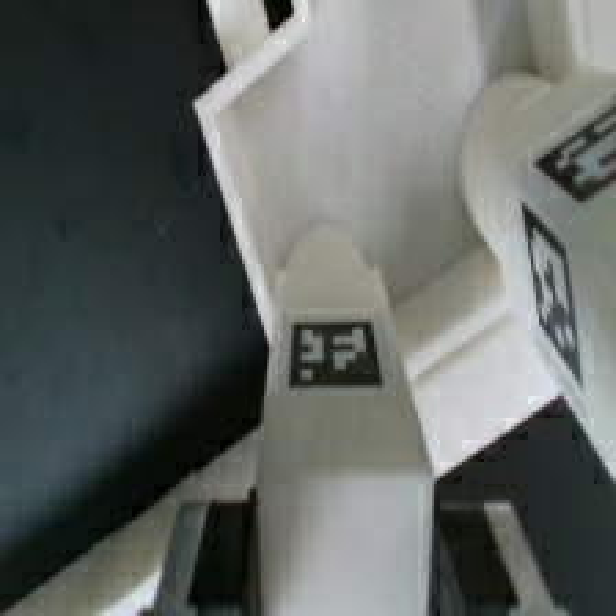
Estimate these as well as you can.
Give me the direct distance from pixel (578,166) to pixel (471,171). (in inches) Digits only.
1.8
Estimate depth: pixel (433,114). (in inches) Digits only.
5.8
Pixel (20,408) or pixel (339,570), which one's closer?
pixel (339,570)
Could you check if pixel (578,166) is closer to the camera than 3 inches? True or false?
false
Could you tell me how far apart pixel (20,408) and pixel (342,422) really are? (in inches) Digits only.
6.1
Give me the depth of pixel (427,477). (in inches) Digits only.
2.7
Could you estimate how far pixel (342,422) is from the camera? (in inches) Digits only.
3.0
